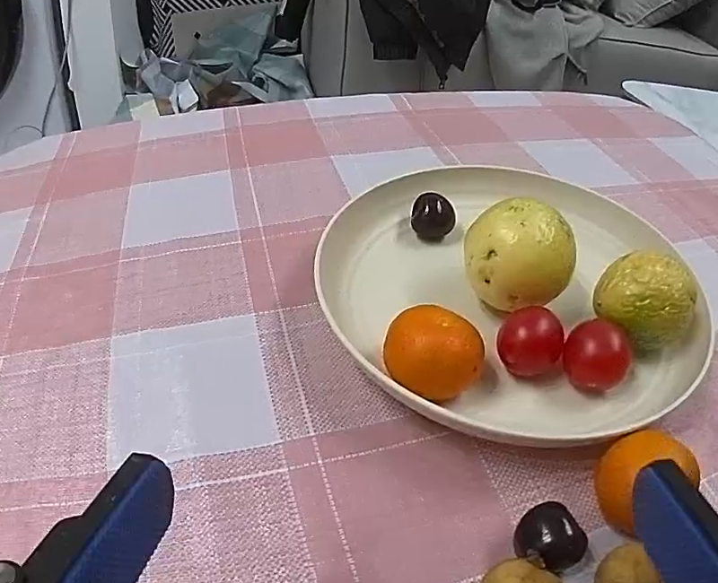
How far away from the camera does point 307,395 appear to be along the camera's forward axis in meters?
0.229

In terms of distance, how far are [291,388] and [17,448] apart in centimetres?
12.6

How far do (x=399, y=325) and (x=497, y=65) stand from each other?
42.69 inches

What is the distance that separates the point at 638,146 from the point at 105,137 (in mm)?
461

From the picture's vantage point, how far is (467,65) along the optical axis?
1108 millimetres

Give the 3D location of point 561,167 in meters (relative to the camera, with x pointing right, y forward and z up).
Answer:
(0.153, 0.393, 0.096)

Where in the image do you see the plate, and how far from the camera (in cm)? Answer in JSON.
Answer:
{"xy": [680, 389], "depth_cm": 20.4}

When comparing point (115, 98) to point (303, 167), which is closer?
point (303, 167)

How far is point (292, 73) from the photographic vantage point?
4.993 ft

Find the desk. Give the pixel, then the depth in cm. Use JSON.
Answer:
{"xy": [131, 365], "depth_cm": 23.7}

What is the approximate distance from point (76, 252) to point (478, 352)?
239 mm

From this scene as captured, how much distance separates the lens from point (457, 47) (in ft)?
3.412

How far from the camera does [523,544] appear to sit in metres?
0.163

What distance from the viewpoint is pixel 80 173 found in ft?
1.219

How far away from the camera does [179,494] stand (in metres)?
0.190

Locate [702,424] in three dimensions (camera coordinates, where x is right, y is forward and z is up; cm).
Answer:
(15.7, 21.3, -6.1)

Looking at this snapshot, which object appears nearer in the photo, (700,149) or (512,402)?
(512,402)

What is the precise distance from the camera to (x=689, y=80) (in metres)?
1.247

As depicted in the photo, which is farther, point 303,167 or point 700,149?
point 700,149
